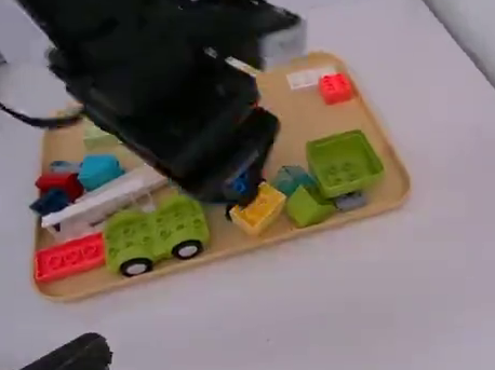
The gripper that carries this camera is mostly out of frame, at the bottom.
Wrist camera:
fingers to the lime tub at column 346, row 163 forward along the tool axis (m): 0.336
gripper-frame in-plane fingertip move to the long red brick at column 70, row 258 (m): left: 0.230, down: 0.153
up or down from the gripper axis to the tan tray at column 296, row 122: down
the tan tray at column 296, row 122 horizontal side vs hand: left
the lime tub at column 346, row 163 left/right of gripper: right
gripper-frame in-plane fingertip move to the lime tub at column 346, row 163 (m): right: 0.035, down: 0.082
